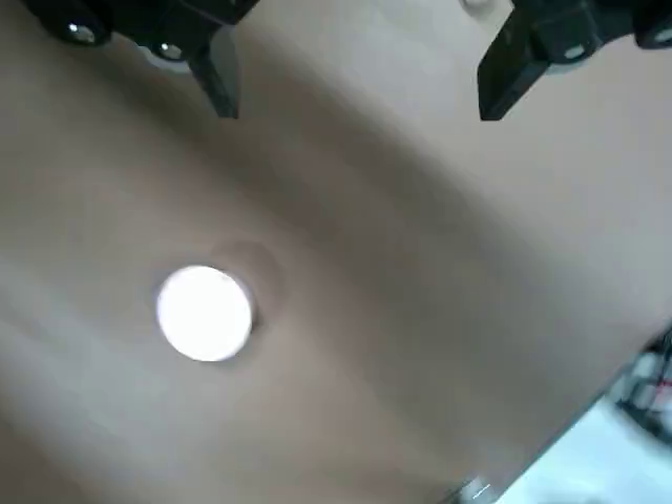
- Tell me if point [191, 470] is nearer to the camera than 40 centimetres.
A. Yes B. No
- B
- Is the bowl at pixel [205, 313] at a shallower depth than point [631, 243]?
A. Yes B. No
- B
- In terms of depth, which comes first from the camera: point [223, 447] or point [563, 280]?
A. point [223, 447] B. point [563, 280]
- B
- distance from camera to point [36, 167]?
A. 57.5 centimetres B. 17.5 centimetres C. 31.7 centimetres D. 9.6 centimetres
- A
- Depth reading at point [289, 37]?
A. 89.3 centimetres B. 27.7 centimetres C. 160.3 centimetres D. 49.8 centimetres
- D
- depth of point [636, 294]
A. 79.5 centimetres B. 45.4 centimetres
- B
